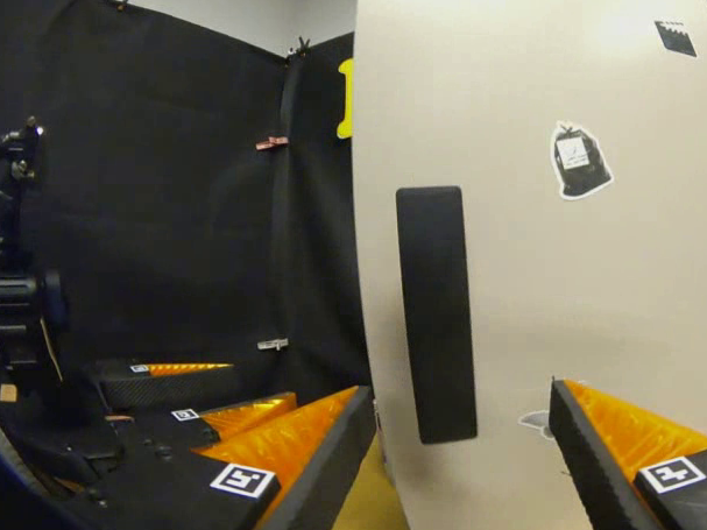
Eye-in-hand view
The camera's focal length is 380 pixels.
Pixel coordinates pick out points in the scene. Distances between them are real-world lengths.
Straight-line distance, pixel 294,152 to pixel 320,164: 13.8 cm.
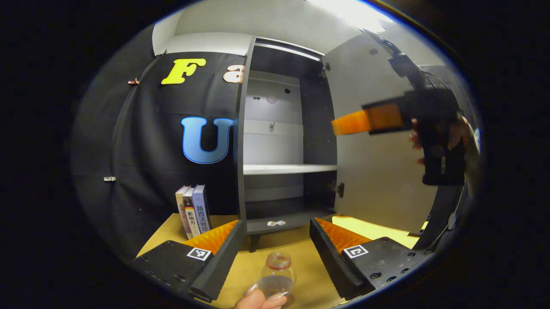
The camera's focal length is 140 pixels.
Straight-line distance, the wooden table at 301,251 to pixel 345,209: 23.4 cm.
